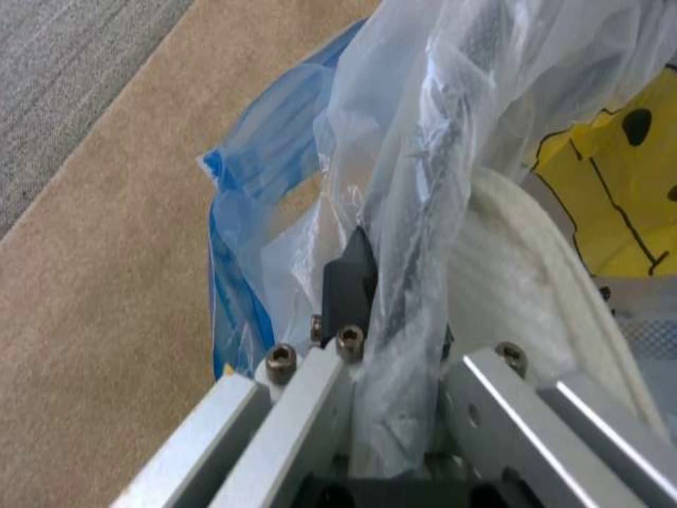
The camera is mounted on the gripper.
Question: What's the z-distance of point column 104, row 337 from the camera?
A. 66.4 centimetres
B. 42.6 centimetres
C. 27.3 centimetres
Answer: B

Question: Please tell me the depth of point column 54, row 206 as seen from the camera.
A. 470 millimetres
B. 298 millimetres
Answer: A

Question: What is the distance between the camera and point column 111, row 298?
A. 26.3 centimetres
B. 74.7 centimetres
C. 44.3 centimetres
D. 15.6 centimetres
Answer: C

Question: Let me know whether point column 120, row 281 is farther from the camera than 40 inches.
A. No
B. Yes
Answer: A

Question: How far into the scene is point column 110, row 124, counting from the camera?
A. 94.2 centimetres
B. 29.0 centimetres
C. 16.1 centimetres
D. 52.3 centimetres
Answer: D

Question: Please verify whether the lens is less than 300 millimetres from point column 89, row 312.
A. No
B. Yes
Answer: A

